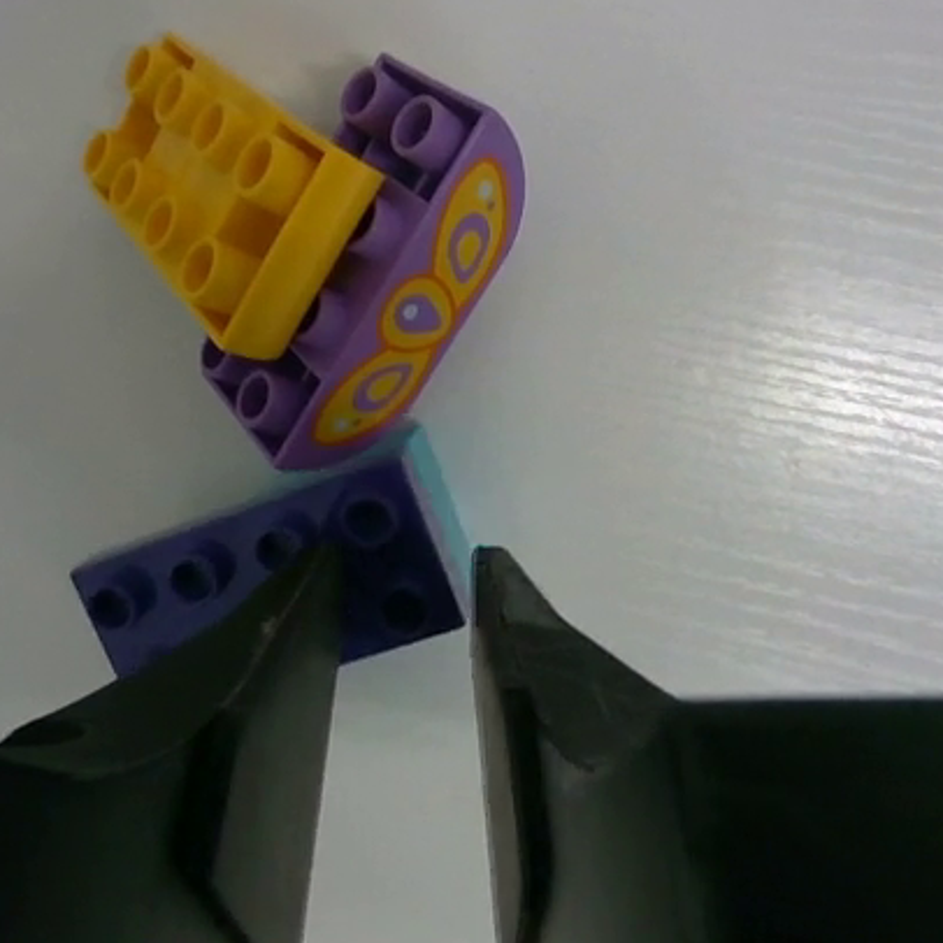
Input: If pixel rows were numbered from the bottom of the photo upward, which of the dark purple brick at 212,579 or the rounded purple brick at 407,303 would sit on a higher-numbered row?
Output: the rounded purple brick
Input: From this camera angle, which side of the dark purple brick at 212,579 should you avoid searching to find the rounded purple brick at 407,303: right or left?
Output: left
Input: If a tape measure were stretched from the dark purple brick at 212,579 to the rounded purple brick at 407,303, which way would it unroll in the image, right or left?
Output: right
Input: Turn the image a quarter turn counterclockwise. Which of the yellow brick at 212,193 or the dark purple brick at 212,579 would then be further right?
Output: the dark purple brick
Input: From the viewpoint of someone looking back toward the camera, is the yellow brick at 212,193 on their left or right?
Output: right
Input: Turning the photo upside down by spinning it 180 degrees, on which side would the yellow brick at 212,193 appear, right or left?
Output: right
